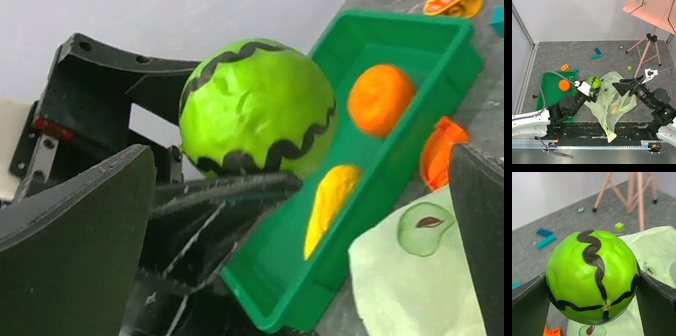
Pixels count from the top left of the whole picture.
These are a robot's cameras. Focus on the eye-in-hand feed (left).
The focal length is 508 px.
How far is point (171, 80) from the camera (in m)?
0.296
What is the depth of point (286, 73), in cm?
24.0
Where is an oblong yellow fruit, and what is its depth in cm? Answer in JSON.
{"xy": [331, 199], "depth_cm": 52.8}
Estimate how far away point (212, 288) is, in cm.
58.9
